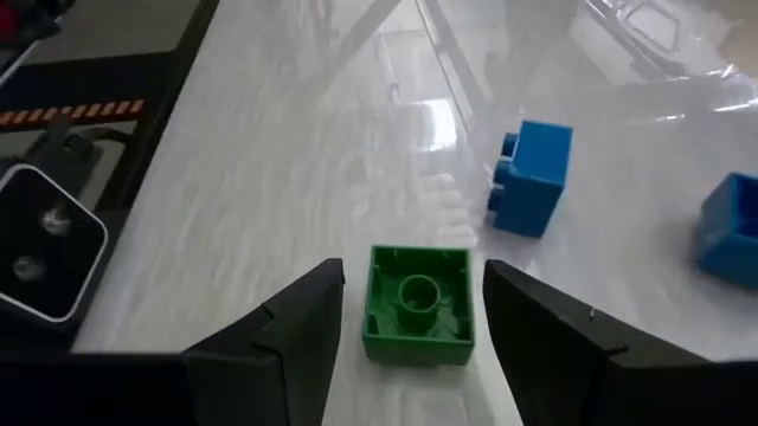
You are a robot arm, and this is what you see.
In this shot, the vertical image direction of the blue block at <727, 230> with respect to the small green block at <432, 317> is up.
For the small green block at <432, 317> to get to the blue block at <727, 230>, it must be dragged across the image to the right.
